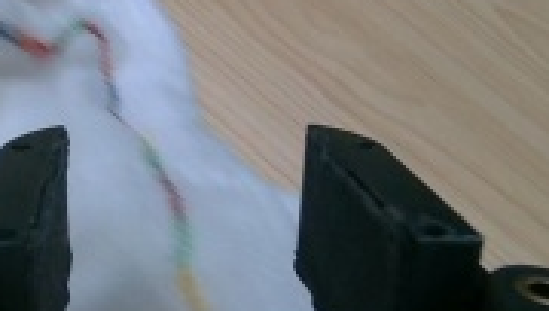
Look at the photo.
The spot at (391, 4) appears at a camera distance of 25 centimeters.
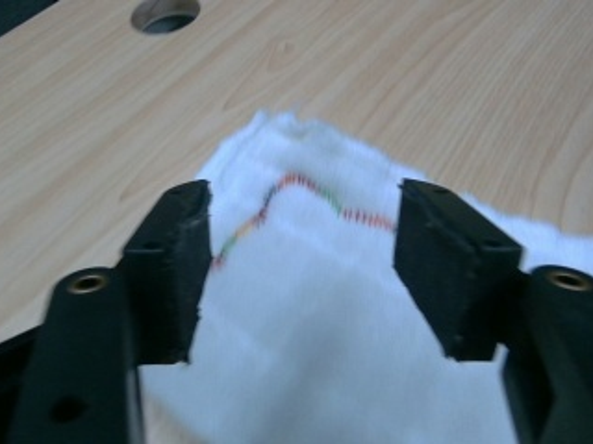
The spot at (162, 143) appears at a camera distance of 22 centimeters.
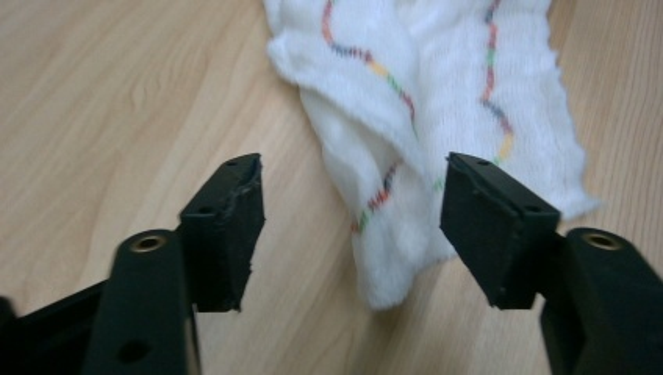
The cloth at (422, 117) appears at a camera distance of 16 centimeters.
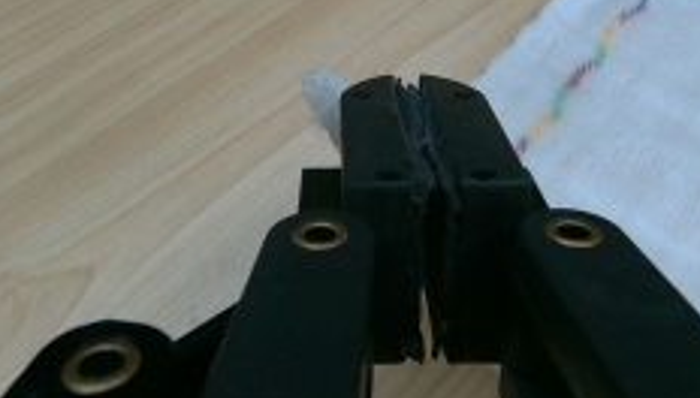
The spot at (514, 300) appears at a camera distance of 8 centimeters.
